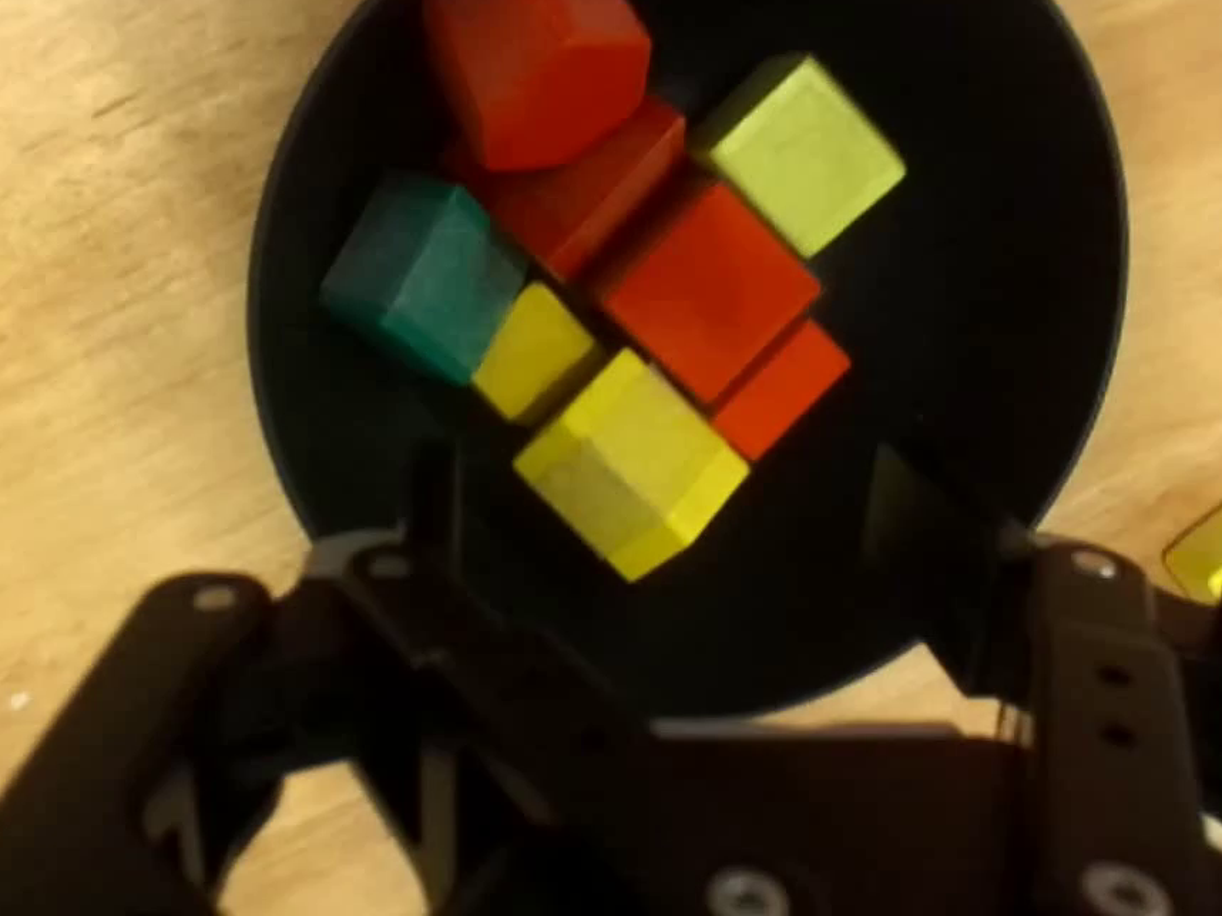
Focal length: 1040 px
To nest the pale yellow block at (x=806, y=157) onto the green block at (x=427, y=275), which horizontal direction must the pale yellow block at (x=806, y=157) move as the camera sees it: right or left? left
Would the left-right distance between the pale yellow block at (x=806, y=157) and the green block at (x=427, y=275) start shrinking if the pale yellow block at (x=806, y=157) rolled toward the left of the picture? yes
